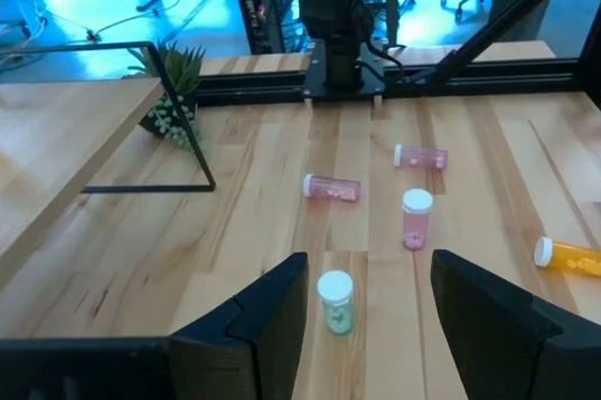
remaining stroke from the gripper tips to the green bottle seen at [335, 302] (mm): 126
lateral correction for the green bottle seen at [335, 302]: left
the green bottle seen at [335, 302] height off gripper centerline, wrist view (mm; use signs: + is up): -101
